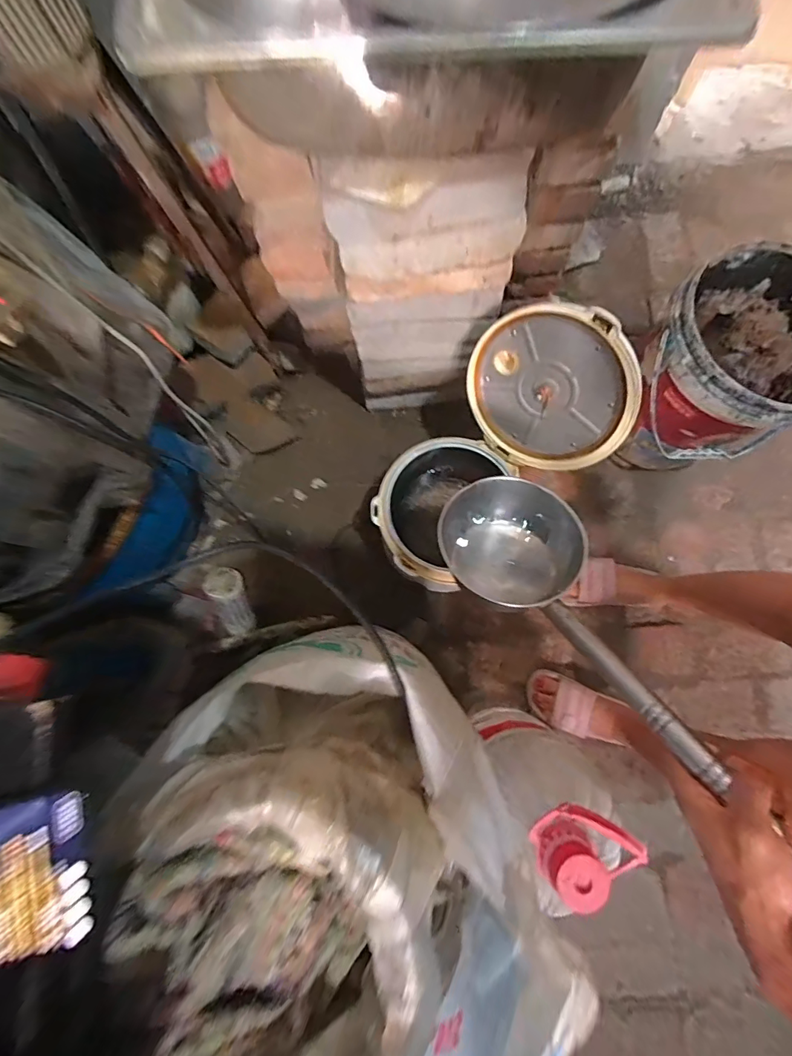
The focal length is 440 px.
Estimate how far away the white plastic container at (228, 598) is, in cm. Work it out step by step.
Edges: (213, 566), (245, 637)
Actual size ≈ 15.1 cm
Size in the image = sqrt((245 - 213)^2 + (637 - 566)^2) = 78 px
Distance from the camera = focal length * actual size / size in the image = 440 * 15.1 / 78 = 85.2 cm
